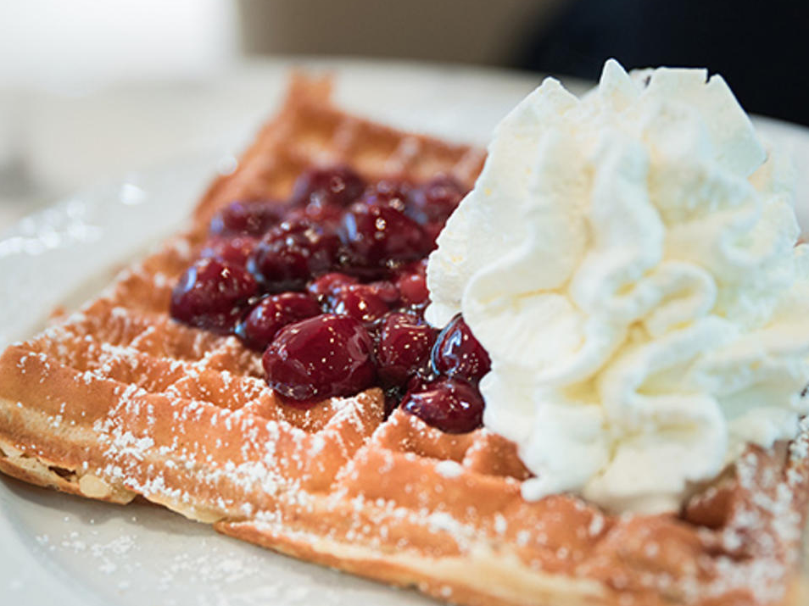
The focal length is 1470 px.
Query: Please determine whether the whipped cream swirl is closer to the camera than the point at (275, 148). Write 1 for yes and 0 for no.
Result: 1
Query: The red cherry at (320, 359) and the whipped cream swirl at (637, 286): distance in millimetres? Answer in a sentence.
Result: In the real scene, the red cherry at (320, 359) and the whipped cream swirl at (637, 286) are separated by 56 mm, point to point.
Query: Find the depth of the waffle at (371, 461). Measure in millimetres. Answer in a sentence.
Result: Seen from the camera, the waffle at (371, 461) lies at a depth of 227 mm.
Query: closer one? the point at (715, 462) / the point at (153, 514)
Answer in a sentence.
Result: Comparing how far the point at (715, 462) and the point at (153, 514) are from the camera, the nearer is the point at (715, 462).
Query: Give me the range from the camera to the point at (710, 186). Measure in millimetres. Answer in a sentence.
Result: From where the picture was taken, the point at (710, 186) is about 216 mm away.
